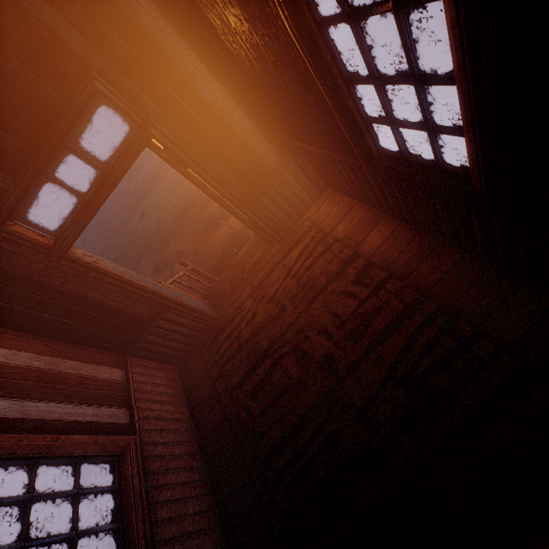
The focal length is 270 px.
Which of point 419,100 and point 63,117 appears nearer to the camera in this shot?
point 419,100

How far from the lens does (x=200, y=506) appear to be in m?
2.92

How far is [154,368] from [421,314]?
12.1 feet

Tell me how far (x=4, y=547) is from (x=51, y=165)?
2.97m

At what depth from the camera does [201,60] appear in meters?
2.65

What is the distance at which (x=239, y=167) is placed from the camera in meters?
3.37

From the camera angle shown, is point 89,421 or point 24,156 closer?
point 24,156

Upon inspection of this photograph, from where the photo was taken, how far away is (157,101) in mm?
2658

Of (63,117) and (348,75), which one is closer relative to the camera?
(348,75)

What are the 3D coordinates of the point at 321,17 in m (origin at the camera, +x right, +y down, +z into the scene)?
(0.27, -1.51, 1.61)

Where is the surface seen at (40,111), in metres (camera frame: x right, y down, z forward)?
(-1.97, -1.38, 2.32)

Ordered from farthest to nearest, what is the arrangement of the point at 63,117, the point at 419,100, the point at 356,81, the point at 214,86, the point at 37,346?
the point at 37,346 > the point at 214,86 > the point at 63,117 > the point at 356,81 > the point at 419,100

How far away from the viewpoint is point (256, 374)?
3.43 m

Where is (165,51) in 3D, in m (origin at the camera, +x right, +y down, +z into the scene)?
(-0.99, -2.03, 2.50)

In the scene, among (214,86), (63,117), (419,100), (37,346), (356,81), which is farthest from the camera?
(37,346)

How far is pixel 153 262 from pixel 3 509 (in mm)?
6385

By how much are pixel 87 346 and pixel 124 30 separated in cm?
350

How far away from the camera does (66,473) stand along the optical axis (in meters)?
5.45

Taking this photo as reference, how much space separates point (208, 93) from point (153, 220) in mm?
9167

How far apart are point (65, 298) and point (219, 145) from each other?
250 cm

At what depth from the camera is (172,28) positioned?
8.02 feet

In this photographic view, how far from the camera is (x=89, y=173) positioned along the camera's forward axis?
2370 centimetres

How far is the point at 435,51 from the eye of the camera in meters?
5.29
